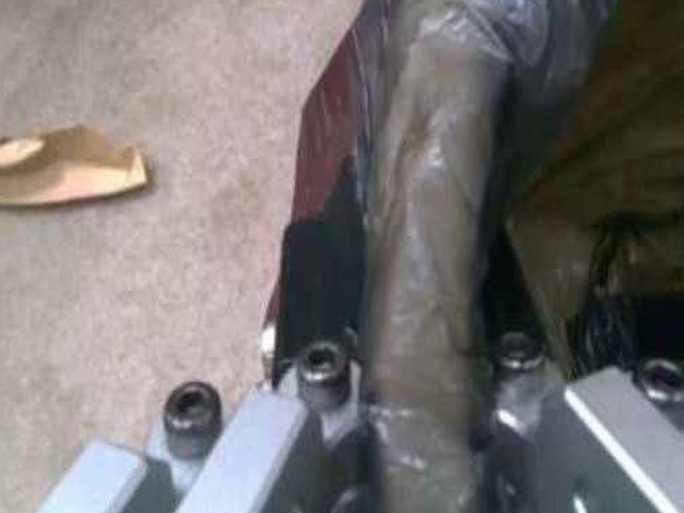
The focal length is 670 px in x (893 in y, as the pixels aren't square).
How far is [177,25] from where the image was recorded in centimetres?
81.8

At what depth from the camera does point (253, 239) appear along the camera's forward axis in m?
0.653

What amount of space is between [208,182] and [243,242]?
0.238ft

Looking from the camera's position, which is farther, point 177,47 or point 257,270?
point 177,47

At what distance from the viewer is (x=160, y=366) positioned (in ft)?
1.937

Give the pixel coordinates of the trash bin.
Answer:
[490, 128]

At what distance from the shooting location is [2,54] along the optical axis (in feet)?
2.650

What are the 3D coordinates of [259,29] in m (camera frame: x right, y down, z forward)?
(-0.100, -0.206, 0.809)

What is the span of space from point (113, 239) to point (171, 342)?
0.117 metres

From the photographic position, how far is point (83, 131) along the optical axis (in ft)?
2.128

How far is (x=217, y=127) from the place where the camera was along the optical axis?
728mm

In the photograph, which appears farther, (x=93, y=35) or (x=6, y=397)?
(x=93, y=35)

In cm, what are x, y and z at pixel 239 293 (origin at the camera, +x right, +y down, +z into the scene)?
(-9.5, 2.5, 62.3)

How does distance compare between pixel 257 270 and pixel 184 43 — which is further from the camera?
pixel 184 43

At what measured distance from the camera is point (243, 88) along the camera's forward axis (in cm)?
75.7

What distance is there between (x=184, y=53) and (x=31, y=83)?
0.594 feet

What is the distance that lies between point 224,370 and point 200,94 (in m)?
0.277

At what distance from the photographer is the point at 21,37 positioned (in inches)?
32.35
